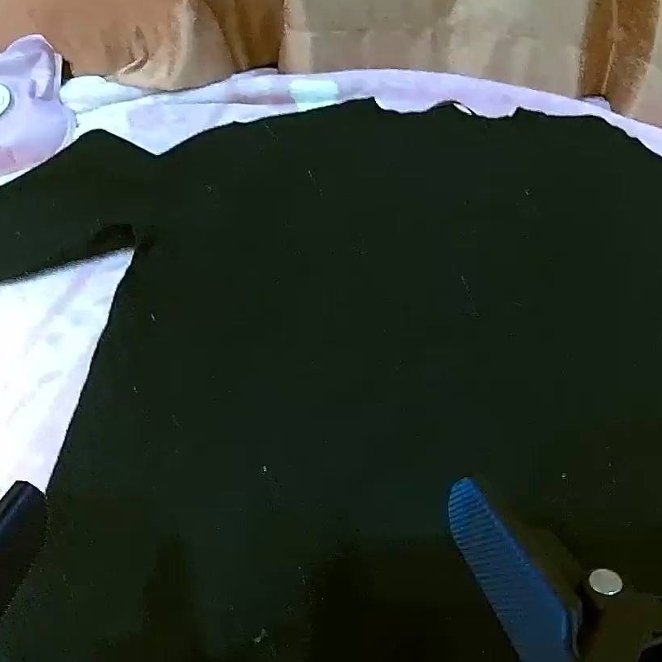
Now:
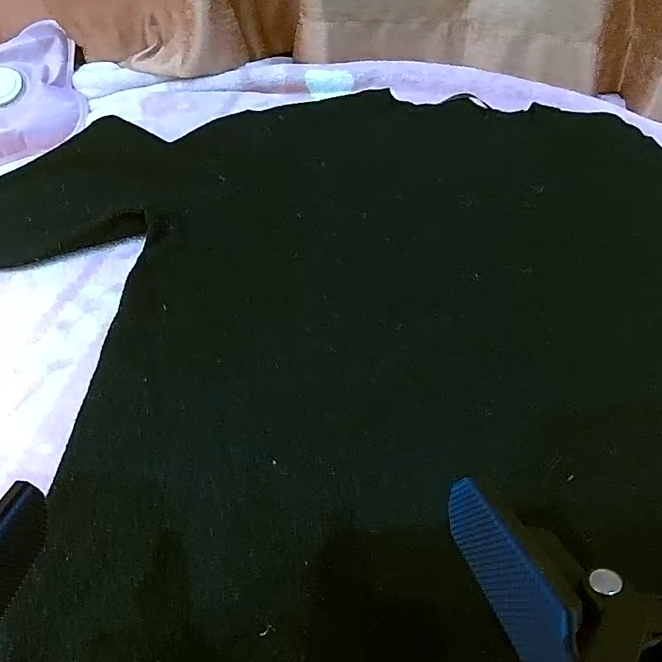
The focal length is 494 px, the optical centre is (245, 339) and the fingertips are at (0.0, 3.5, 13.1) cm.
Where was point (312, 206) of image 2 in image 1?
[300, 218]
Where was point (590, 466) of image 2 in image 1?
[587, 467]
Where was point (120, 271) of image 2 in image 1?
[109, 283]
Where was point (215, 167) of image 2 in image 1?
[203, 179]
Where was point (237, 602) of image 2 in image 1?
[237, 608]
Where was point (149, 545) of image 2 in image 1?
[150, 550]
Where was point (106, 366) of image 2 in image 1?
[96, 378]
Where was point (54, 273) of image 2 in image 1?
[43, 287]
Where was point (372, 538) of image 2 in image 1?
[369, 544]
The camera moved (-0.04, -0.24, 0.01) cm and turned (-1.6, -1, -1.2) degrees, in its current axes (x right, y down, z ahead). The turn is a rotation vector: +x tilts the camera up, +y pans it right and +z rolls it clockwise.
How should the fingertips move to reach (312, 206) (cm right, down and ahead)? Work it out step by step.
In image 1: (300, 218)
Lens distortion: small
Without the rotation = (300, 218) rotated by (1.6, 1, 1.2) degrees = (312, 204)
Disparity in y = 204 - 206 = -2 px, too small to triangulate
Depth ≈ 28.4 cm
Right of the camera ≈ 3.9 cm
Down from the camera ≈ -7.9 cm
Offset = (right, down, depth) - fingertips = (3.9, -7.9, 28.4) - (0.0, 3.5, 13.1) = (3.9, -11.4, 15.3) cm
Would closing now pinch that exact spot? no
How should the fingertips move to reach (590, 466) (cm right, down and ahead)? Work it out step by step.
In image 1: (587, 467)
Lens distortion: too large to triangulate
Depth ≈ 15.3 cm
Right of the camera ≈ 13.4 cm
Down from the camera ≈ 5.0 cm
Offset = (right, down, depth) - fingertips = (13.4, 5.0, 15.3) - (0.0, 3.5, 13.1) = (13.4, 1.5, 2.2) cm
Would closing now pinch that exact spot? no
